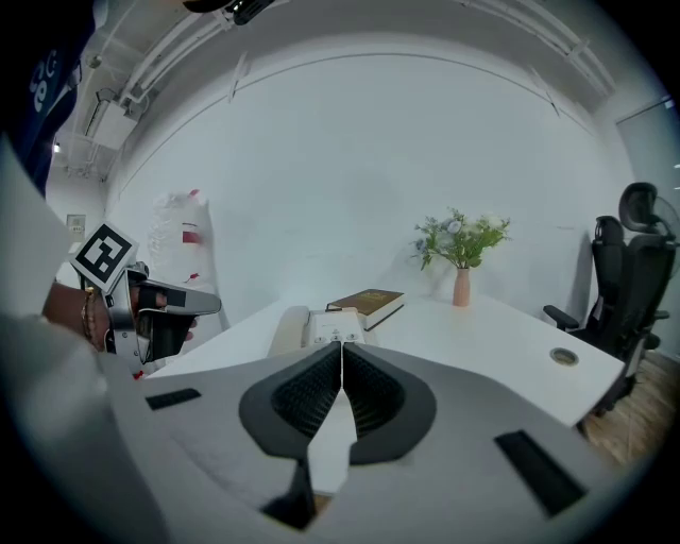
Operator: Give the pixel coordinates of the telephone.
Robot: (319, 323)
